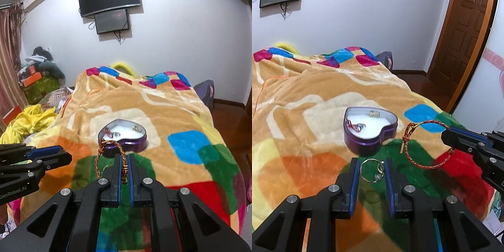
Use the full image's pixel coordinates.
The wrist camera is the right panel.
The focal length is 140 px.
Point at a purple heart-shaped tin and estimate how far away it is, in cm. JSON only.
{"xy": [369, 129], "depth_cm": 23.9}
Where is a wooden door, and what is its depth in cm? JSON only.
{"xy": [467, 26], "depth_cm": 112.1}
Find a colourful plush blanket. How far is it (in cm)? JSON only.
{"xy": [304, 117], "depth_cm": 25.7}
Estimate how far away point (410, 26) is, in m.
1.412
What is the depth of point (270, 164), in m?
0.147
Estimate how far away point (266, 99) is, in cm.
34.7
